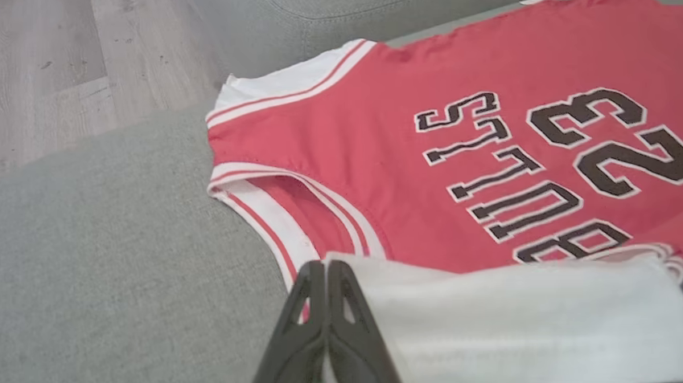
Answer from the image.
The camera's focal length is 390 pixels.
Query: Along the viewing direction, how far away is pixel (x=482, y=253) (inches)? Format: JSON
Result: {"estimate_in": 8.4}
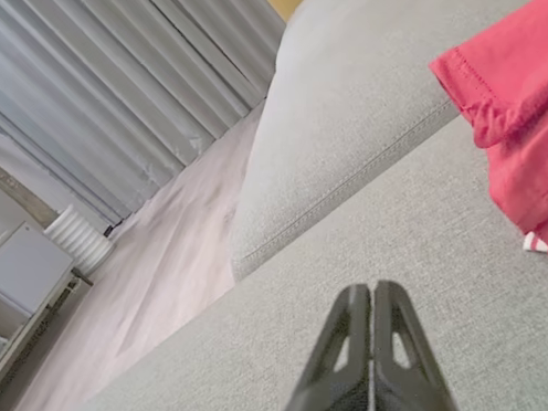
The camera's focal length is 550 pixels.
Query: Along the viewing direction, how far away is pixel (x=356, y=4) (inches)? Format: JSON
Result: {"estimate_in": 49.6}
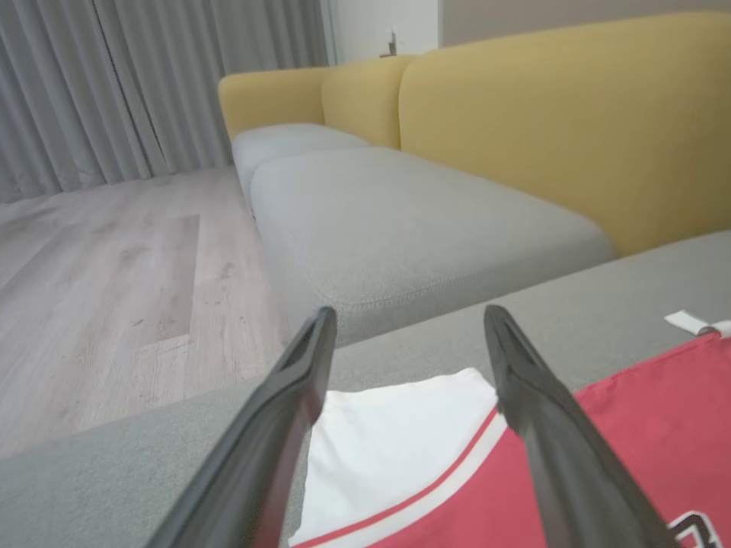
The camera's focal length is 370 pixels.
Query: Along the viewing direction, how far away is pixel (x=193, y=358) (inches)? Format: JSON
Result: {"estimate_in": 38.8}
